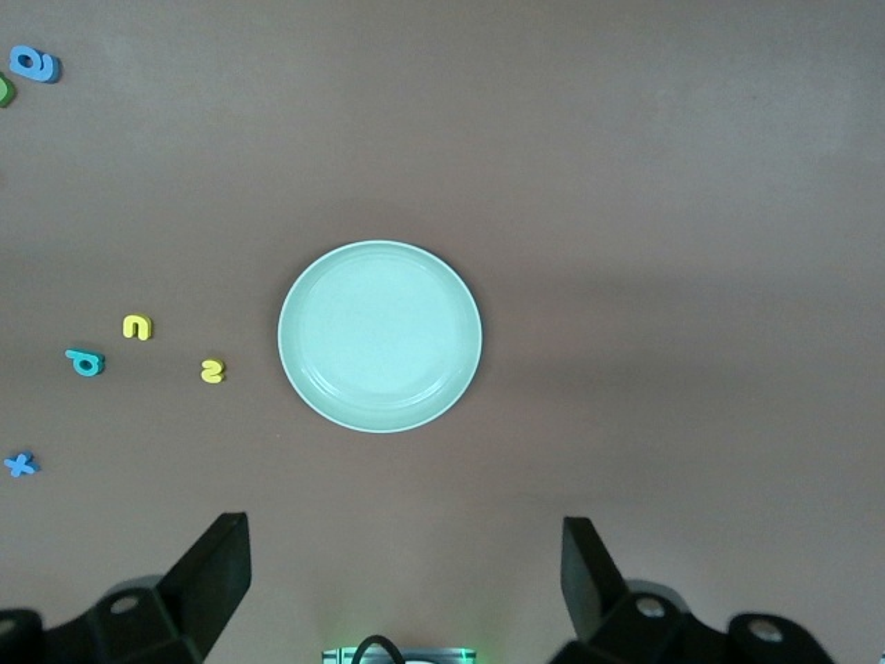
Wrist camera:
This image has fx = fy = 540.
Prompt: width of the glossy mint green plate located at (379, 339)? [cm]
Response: about 19.7 cm

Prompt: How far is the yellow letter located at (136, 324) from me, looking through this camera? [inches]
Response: about 20.6 in

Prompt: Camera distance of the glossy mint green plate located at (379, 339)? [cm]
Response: about 54.6 cm

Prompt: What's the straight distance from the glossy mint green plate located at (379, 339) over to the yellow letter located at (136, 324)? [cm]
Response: about 24.0 cm

